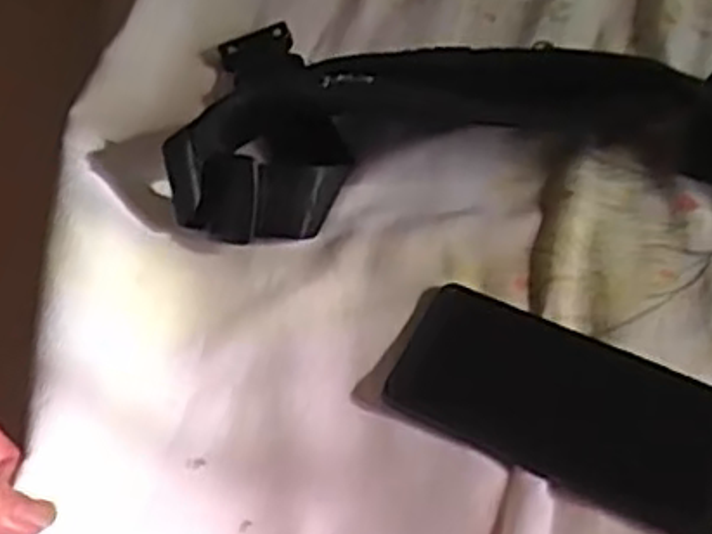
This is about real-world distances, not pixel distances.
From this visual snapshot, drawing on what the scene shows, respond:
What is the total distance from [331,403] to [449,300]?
0.259ft

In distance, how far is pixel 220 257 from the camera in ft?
1.790

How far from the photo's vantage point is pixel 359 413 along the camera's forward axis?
0.490 meters

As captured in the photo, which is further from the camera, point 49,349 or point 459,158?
point 459,158

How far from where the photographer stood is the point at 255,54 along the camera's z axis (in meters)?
0.630

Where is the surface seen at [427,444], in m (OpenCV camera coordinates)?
(0.033, 0.082, 0.477)

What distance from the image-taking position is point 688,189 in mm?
547

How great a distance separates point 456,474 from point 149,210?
0.729 feet

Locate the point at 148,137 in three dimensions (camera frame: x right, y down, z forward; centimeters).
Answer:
(-11.6, -7.2, 58.6)

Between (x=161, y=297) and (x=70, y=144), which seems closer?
(x=161, y=297)

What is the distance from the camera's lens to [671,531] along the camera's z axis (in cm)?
44.5

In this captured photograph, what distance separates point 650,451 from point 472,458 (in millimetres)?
80

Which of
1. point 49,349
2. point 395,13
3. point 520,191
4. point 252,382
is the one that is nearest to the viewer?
point 49,349

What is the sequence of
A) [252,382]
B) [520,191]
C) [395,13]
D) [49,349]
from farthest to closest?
[395,13]
[520,191]
[252,382]
[49,349]

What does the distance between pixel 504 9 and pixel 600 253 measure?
179 millimetres

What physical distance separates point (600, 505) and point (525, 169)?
7.85 inches

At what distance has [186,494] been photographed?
0.459m

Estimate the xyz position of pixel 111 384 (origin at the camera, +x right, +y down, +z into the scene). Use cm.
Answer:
(-10.5, 5.1, 45.6)

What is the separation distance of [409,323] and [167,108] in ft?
0.652

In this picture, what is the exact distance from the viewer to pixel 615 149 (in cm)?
56.5

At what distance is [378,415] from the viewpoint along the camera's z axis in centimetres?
48.8

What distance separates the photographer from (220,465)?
47.7 cm

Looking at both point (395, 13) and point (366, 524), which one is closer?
point (366, 524)
